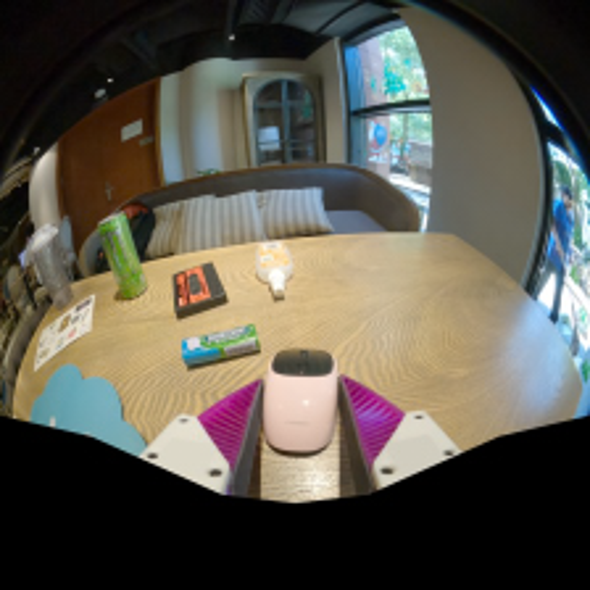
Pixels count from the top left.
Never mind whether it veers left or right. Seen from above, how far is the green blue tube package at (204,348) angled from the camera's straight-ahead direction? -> 74°
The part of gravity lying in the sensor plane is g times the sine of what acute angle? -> 55°
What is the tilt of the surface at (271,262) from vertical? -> 88°
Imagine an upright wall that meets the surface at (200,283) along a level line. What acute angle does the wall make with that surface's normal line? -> 2°
